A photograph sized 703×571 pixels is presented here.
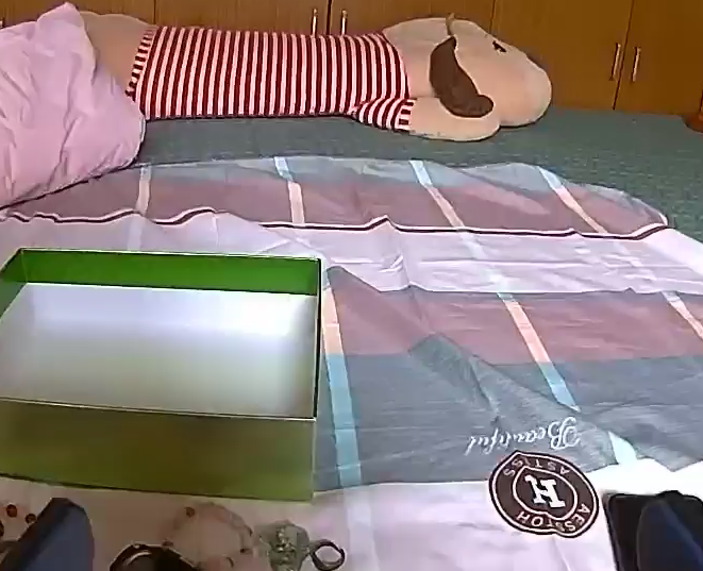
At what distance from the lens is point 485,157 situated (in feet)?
3.577

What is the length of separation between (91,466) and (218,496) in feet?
0.283

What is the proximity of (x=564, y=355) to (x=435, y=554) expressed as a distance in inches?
10.51

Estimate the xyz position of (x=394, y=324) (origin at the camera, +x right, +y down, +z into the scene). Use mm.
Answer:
(38, 35, 587)

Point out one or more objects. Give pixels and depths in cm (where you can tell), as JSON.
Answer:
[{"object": "open green box", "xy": [122, 446], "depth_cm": 38.3}, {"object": "pale bead bracelet", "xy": [217, 525]}]

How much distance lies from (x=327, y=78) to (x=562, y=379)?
0.832 meters

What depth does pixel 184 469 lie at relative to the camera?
1.294 feet

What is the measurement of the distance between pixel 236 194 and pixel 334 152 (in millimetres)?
258

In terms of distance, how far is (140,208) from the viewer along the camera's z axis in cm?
79.4

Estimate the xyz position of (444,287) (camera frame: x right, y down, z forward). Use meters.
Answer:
(0.096, 0.002, 0.677)

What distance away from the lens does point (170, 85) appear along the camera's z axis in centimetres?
114.0

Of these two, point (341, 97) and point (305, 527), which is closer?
point (305, 527)

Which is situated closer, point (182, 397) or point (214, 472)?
point (214, 472)

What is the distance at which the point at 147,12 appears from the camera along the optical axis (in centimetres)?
129.3

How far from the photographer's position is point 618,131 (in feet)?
4.539

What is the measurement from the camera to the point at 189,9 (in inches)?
51.54

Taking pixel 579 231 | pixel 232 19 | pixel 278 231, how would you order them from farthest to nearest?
1. pixel 232 19
2. pixel 579 231
3. pixel 278 231

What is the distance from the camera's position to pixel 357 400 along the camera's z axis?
50.7 centimetres
